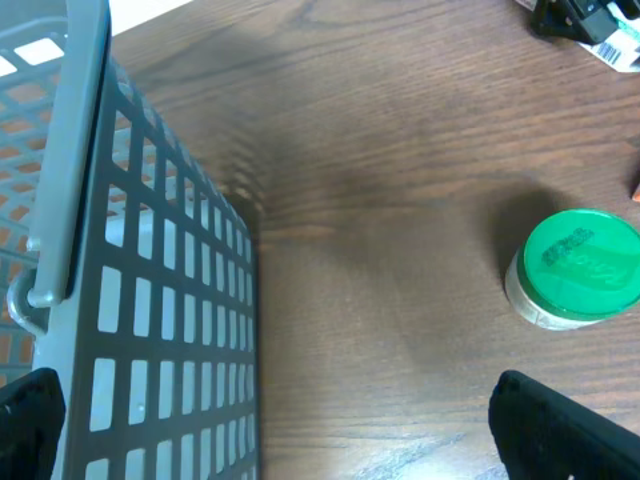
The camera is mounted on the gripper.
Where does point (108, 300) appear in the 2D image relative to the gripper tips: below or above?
In the 2D image, point (108, 300) is above the gripper tips.
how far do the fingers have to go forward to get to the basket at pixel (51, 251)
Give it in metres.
Something like 0.044 m.
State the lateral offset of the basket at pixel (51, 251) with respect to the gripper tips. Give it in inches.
Estimate: 2.6 in to the left.
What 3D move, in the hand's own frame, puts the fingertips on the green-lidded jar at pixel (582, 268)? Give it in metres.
It's 0.178 m to the right, 0.053 m down and 0.148 m forward in the gripper's frame.
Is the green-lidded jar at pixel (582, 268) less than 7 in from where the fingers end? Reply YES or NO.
NO
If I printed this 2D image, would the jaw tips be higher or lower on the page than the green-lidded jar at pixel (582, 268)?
In the 2D image, the jaw tips appear lower than the green-lidded jar at pixel (582, 268).
